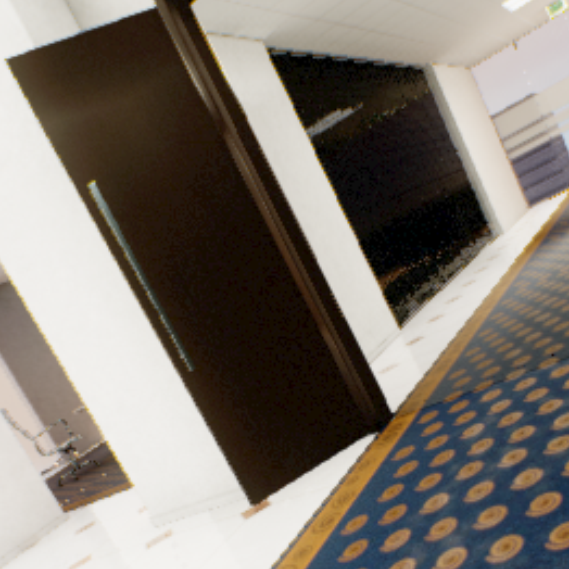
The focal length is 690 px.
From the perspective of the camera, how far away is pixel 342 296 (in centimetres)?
626

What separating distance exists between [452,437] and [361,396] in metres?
0.81

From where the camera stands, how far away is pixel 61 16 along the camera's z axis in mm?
4028

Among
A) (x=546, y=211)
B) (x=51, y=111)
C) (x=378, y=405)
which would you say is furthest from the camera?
(x=546, y=211)

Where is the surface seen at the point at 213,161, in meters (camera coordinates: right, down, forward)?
(-0.35, -0.58, 3.82)

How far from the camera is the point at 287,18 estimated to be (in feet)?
22.3

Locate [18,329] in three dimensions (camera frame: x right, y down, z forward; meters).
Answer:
(-4.27, 0.84, 11.60)

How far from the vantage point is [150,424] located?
4.05 m

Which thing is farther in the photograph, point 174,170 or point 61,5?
point 61,5

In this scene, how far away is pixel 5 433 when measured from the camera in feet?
19.8

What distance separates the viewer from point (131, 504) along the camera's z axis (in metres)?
5.27

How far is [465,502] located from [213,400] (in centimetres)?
163

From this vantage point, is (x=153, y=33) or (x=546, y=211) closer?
(x=153, y=33)

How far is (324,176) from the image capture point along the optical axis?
22.9 feet

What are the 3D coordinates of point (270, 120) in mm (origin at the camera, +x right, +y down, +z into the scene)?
(-95, -1342, 6501)

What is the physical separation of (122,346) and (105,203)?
0.86 meters

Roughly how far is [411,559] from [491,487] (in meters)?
0.44

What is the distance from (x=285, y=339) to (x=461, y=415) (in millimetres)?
1029

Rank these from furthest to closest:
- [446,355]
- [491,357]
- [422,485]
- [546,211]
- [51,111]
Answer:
[546,211]
[446,355]
[491,357]
[51,111]
[422,485]

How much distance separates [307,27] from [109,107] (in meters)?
4.07

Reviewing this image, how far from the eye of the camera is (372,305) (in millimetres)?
6712

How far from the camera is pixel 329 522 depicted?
2796mm
